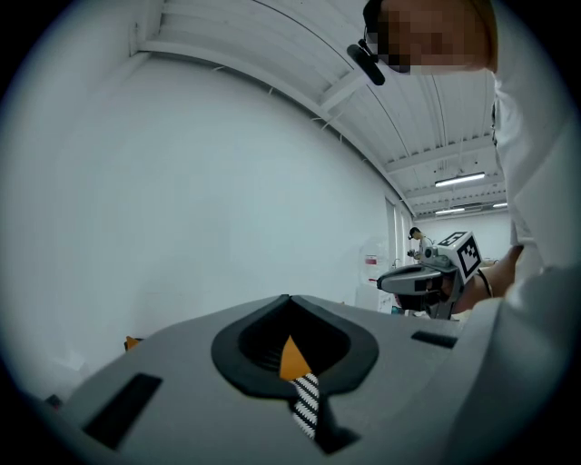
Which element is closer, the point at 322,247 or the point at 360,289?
the point at 322,247

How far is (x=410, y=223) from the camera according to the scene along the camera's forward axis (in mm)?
4821

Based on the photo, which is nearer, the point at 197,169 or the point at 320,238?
the point at 197,169

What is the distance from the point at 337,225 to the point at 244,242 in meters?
0.97

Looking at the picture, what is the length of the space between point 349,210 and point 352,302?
1127mm

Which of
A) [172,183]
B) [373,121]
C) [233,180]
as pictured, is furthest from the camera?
[373,121]

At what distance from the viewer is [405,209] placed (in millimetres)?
4164

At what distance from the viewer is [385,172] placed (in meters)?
2.29

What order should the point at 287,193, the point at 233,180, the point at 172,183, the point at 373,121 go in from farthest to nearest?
the point at 373,121 > the point at 287,193 > the point at 233,180 > the point at 172,183

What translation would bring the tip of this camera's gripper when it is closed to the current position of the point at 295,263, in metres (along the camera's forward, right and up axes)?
(0.927, 0.041, -0.202)

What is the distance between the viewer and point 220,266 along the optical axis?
731mm

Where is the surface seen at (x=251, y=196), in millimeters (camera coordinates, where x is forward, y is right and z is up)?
(889, -250, 230)

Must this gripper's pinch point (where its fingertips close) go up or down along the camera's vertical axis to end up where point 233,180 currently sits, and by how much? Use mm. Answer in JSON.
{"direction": "up", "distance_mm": 381}

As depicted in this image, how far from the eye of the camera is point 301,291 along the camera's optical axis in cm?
104.3

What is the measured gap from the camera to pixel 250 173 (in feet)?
2.93

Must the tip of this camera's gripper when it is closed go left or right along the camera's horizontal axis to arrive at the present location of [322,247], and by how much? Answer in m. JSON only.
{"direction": "right", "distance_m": 0.300}

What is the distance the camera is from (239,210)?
832 mm

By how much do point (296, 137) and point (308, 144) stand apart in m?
0.15

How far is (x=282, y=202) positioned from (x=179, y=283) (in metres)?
0.85

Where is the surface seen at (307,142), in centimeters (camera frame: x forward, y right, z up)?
(127.5, 18.9, 92.5)

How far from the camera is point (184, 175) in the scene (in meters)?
0.65

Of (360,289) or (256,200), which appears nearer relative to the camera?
(256,200)

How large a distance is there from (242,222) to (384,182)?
3334mm

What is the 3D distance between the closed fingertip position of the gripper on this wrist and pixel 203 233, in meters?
0.76

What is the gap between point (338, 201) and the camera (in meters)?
1.45

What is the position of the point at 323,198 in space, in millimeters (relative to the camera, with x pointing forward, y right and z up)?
(1313, 341, 321)

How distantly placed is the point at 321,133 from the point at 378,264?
1.70 m
